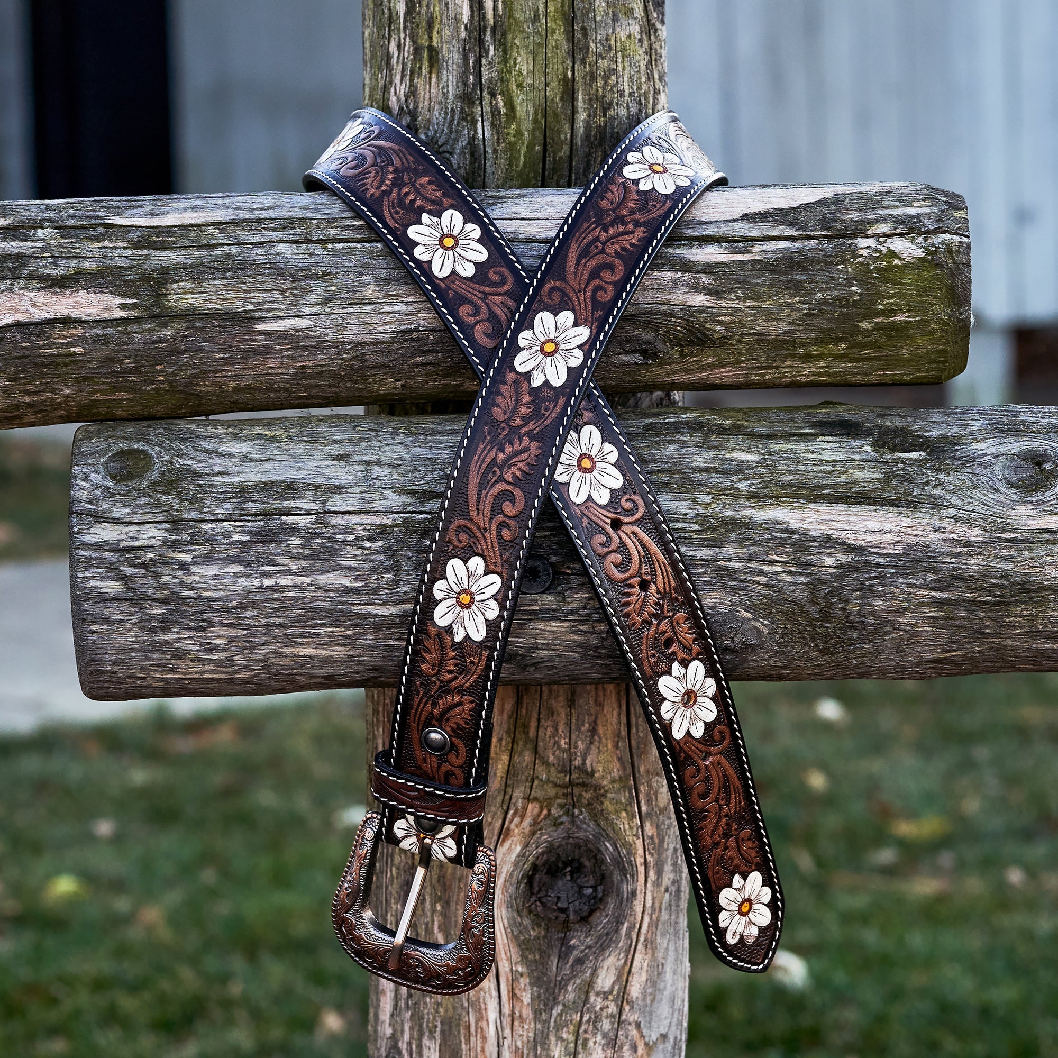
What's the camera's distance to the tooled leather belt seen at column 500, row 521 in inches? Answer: 28.8 inches.
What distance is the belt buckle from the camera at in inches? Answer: 29.2 inches.
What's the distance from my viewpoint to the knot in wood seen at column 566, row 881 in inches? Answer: 32.6 inches.
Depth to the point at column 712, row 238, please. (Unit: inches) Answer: 30.7 inches.
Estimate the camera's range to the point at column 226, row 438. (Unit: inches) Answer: 30.0 inches.
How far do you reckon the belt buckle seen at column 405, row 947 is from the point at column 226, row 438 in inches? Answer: 8.8 inches.
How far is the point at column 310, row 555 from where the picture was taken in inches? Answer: 29.3 inches.
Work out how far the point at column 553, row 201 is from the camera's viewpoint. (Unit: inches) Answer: 30.9 inches.
